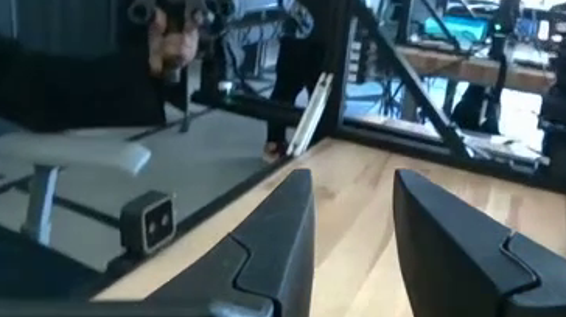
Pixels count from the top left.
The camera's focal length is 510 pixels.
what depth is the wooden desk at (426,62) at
1872 millimetres
